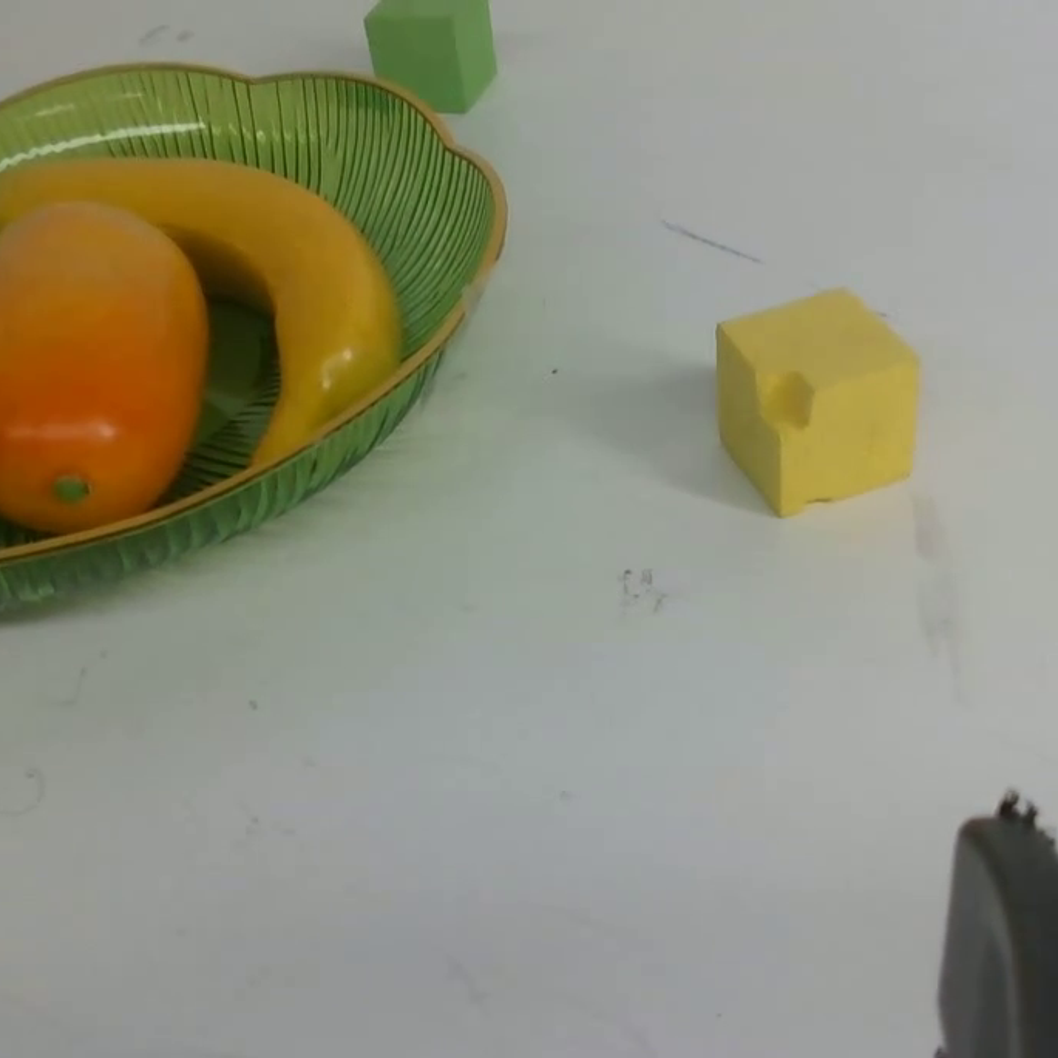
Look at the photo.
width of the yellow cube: 5.1 centimetres.
